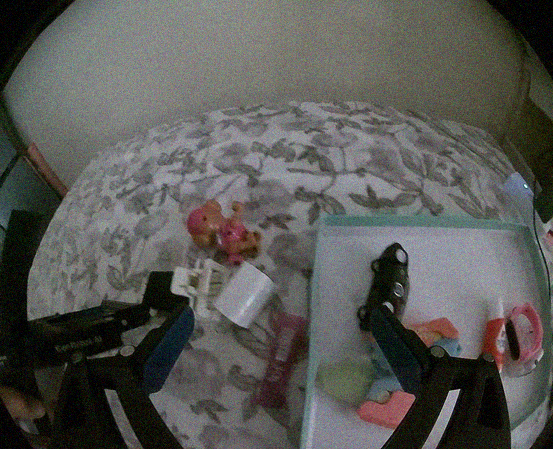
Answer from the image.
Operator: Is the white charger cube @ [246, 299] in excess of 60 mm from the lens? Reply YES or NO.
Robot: YES
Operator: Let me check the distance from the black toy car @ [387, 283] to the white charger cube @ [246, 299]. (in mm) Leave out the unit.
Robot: 102
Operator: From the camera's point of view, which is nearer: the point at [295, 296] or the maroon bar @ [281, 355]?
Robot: maroon bar @ [281, 355]
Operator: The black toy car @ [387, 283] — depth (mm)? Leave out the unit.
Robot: 137
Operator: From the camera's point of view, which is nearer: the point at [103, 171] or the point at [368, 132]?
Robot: point at [368, 132]
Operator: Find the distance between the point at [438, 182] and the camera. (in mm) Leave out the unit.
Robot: 212
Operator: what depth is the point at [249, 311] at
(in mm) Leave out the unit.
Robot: 148
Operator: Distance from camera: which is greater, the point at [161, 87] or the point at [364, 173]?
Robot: point at [161, 87]
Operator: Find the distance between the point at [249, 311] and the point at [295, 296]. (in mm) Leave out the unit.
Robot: 47
